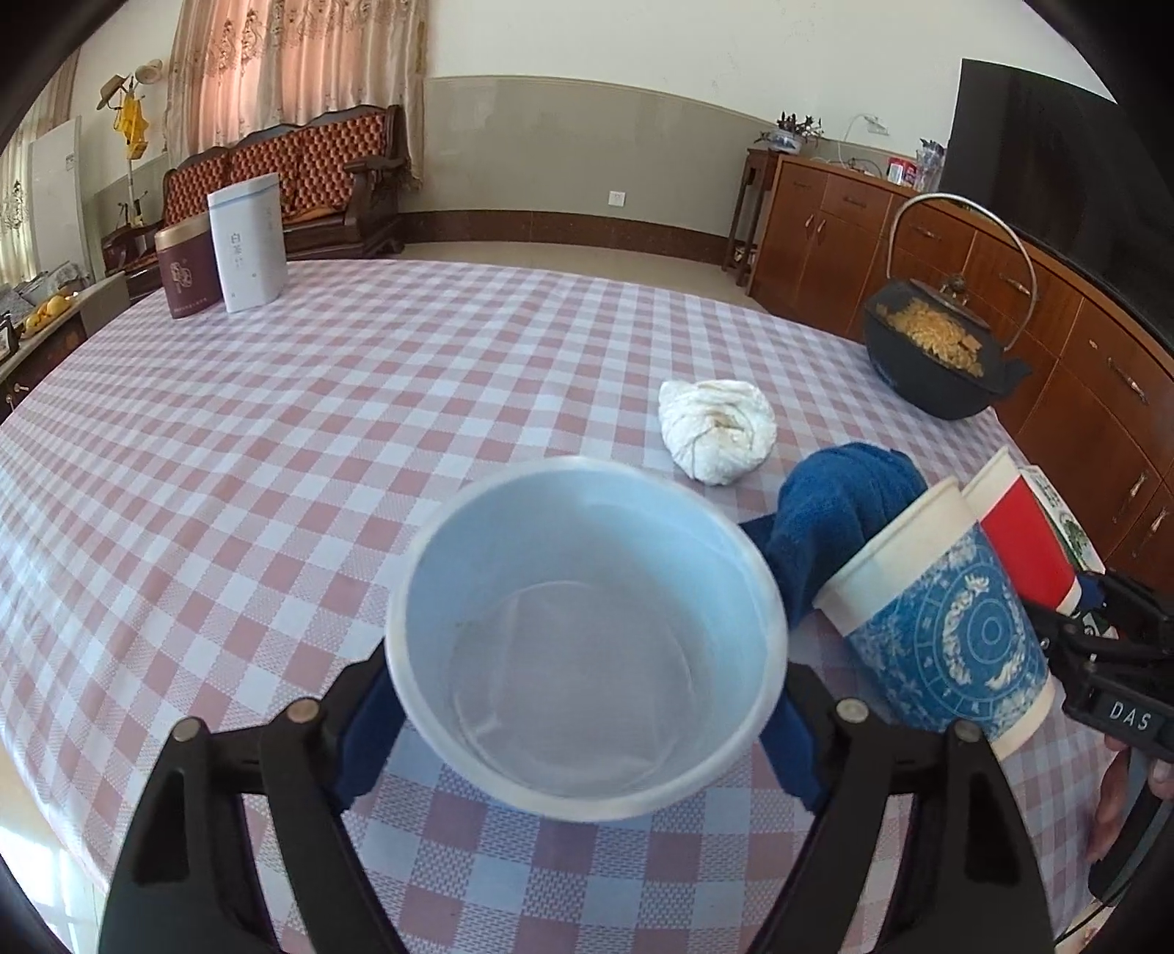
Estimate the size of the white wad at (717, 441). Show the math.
Physical size ≈ 4.7 cm
Edge pixels: (717, 379), (717, 486)
Size in pixels = 486 - 379 = 107 px
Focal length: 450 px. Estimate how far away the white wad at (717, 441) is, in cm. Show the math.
Distance = focal length × physical size / size in pixels = 450 × 4.7 / 107 = 19.8 cm
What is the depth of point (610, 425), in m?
0.217
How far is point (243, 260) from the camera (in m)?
0.277
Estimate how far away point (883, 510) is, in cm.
13.4
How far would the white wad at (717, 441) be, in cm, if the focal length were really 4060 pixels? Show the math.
Distance = focal length × physical size / size in pixels = 4060 × 4.7 / 107 = 178.3 cm
